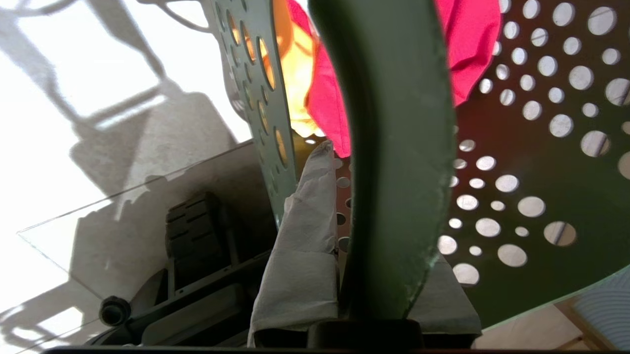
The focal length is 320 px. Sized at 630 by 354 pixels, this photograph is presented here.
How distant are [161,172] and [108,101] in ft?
0.37

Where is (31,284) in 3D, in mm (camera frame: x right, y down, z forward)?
(-414, 157, 467)

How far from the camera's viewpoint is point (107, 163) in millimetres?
420

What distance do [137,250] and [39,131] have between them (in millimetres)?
218

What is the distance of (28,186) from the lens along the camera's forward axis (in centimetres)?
39.8

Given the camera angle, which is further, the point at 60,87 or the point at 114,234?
the point at 114,234

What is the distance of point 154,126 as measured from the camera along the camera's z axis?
1.374 ft

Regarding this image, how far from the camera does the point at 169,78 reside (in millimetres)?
397

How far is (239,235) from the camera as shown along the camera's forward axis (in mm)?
428

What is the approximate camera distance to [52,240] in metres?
0.45

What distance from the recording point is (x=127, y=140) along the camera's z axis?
1.363 feet

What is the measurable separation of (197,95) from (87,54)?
0.399 ft

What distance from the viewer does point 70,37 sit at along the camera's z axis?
0.34m

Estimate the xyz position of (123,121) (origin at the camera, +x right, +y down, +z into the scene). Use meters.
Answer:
(-0.240, -0.070, 0.402)

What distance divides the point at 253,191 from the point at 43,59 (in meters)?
0.30

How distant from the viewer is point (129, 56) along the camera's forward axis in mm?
368

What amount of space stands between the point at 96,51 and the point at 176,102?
0.10m

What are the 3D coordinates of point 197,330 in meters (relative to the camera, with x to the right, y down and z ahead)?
(-0.107, 0.139, 0.289)

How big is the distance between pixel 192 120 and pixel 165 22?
0.12 m

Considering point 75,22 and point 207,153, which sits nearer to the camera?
point 75,22

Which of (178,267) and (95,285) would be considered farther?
(95,285)
